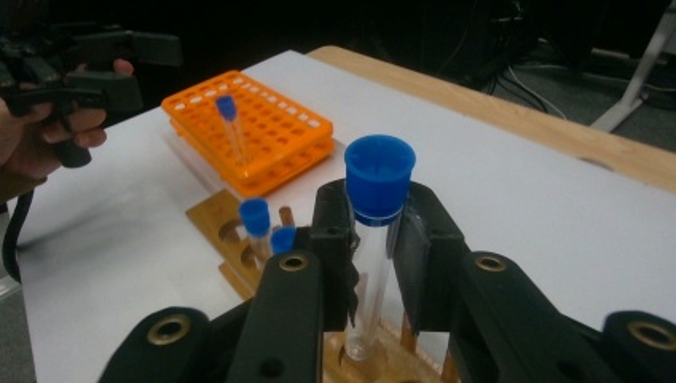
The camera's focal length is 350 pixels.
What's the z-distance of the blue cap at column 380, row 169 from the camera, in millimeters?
roughly 71 mm
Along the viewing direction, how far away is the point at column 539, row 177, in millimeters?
roughly 354 mm
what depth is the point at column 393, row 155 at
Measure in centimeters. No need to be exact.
roughly 7 cm
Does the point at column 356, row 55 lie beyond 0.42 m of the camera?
yep
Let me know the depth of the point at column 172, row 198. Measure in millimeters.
roughly 398 mm
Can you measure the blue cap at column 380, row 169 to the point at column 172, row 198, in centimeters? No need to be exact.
roughly 38 cm
